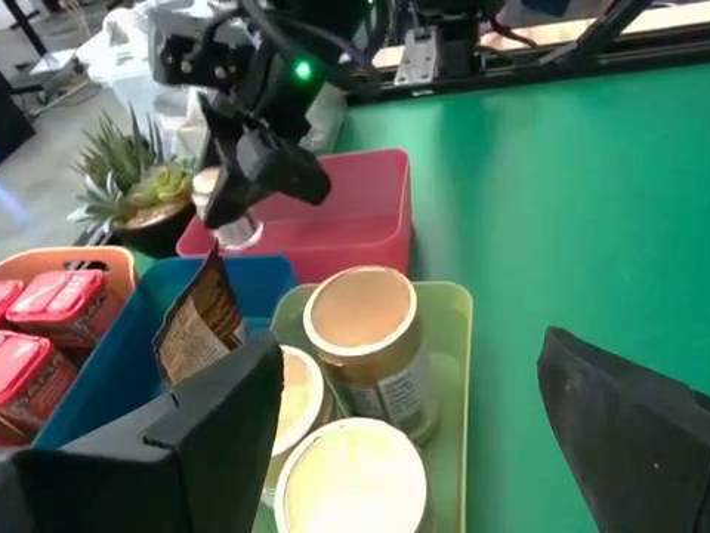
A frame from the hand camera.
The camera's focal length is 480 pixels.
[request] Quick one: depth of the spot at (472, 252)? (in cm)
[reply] 45.0 cm
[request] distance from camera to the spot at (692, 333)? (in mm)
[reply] 341 mm
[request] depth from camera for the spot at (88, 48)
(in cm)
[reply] 52.9 cm
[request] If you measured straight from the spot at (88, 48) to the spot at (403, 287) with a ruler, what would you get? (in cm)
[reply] 48.3 cm
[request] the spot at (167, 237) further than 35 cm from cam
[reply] Yes
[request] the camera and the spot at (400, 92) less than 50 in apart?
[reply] Yes
